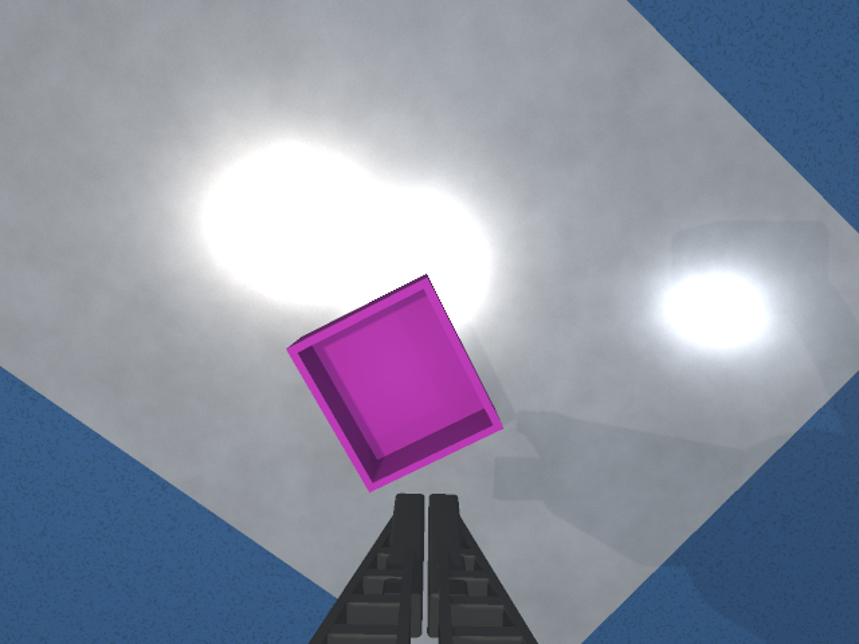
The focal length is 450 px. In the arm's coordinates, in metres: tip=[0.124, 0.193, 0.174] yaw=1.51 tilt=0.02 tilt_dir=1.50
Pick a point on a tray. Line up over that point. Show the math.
Tray: pixel (396, 384)
Going straight down, the gripper lands at: (423, 376)
Error right in the picture ≈ -0.016 m
Error up in the picture ≈ -0.006 m
Picture right, in the arm's axes = (cos(yaw), sin(yaw)) = (cos(1.51), sin(1.51)) = (0.061, 0.998)
Picture up, in the arm's axes = (-sin(yaw), cos(yaw)) = (-0.998, 0.061)
Move = error right × picture right + error up × picture up = -0.016 × (0.061, 0.998) + (-0.006) × (-0.998, 0.061) = (0.005, -0.016) m
Goal = tip + move = (0.124, 0.193) + (0.005, -0.016) = (0.129, 0.177) m
Length of the move = √(0.005² + (-0.016)²) = 0.017 m
Lined up to begin with (within 0.02 m)? 0.017 < 0.02, so yes
